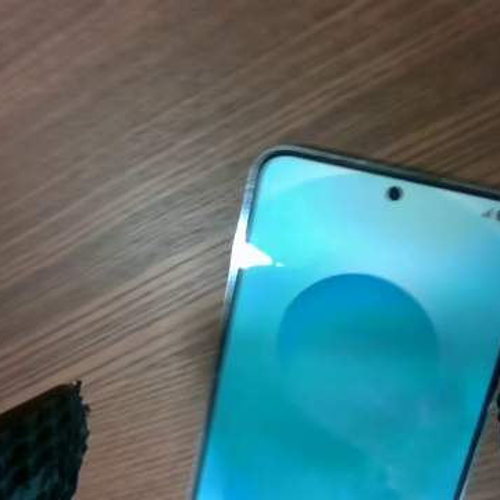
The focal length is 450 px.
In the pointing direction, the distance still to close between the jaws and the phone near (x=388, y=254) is three centimetres.
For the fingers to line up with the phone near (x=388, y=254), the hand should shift two centimetres right.
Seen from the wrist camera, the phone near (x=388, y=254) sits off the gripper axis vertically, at two centimetres up.
